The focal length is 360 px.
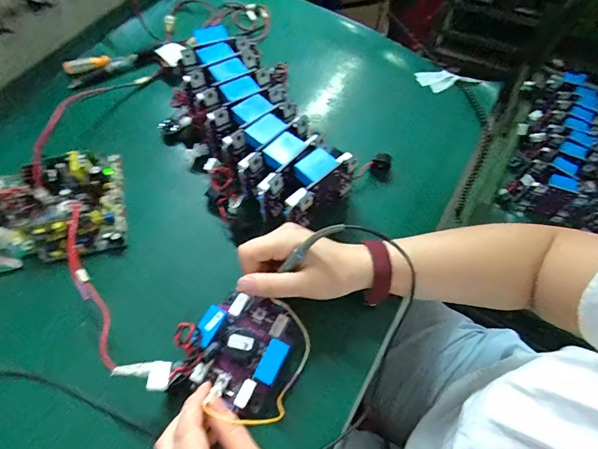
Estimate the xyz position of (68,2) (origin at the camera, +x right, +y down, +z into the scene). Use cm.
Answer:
(-29.9, -28.8, 47.0)

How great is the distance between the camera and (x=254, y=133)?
55.2 cm

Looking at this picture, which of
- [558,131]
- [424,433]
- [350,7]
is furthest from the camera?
[350,7]

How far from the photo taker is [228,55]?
0.424m

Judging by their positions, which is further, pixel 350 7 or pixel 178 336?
pixel 350 7

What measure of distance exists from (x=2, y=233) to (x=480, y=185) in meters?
0.799

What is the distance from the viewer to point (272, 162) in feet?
1.186

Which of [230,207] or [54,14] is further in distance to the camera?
[54,14]

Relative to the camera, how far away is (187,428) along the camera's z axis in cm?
25.9

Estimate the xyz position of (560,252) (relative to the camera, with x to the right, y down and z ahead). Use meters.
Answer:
(0.251, 0.027, 0.346)

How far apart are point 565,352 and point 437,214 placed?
0.473 m

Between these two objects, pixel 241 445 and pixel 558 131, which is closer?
pixel 241 445

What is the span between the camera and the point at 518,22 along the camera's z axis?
1.359m

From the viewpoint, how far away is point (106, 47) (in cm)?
52.9

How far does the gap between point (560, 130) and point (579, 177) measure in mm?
109

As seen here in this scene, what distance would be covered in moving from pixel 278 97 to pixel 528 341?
21.39 inches

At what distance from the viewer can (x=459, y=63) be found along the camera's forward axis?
1704mm

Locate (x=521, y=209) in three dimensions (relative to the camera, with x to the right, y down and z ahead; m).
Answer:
(0.422, -0.029, 0.685)

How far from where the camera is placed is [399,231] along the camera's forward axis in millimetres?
795

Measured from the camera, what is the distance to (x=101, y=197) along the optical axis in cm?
40.9

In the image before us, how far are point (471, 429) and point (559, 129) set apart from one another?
25.29 inches

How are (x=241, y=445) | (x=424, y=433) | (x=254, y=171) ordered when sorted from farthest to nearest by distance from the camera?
1. (x=424, y=433)
2. (x=254, y=171)
3. (x=241, y=445)

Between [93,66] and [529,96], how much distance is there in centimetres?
85.7
